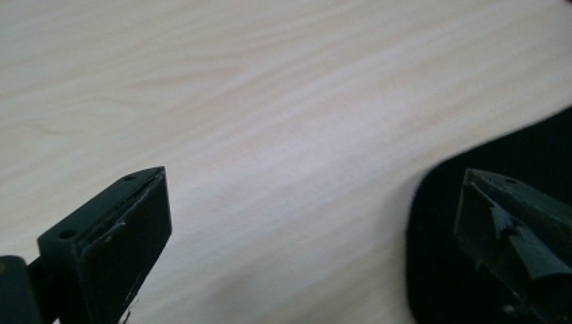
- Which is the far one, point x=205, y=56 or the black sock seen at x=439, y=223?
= point x=205, y=56
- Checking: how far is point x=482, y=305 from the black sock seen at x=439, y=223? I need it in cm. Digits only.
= 3.4
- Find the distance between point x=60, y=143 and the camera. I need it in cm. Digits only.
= 15.8
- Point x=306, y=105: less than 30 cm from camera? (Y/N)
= Y.
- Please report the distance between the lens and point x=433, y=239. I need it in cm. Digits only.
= 12.6
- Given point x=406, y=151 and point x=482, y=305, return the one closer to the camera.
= point x=482, y=305
